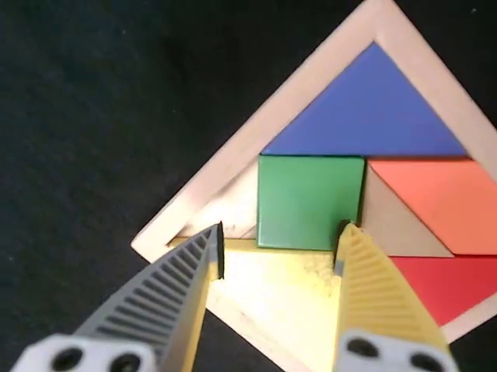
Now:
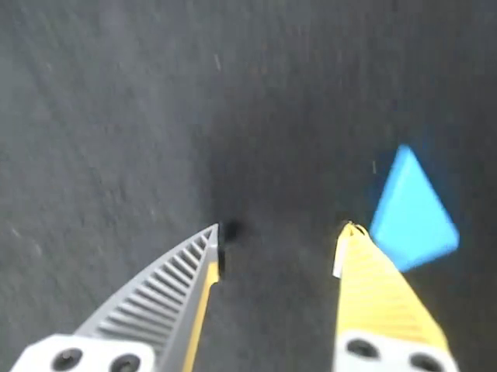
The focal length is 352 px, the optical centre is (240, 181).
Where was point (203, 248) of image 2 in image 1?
moved
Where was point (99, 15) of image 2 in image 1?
out of view
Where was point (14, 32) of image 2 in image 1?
out of view
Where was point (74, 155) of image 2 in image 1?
out of view
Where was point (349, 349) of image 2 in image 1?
on the gripper
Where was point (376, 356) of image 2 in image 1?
on the gripper
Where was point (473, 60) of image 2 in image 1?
out of view
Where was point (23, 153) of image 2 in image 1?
out of view
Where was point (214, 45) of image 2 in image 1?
out of view
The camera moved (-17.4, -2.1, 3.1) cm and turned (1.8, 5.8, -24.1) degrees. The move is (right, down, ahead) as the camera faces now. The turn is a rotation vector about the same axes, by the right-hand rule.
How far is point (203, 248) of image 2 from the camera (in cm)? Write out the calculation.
In image 1: it moved, so can't triangulate
Depth by eye ≈ 11.2 cm
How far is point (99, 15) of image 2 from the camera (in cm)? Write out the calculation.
In image 1: out of view, so can't triangulate
Depth by eye ≈ 9.6 cm
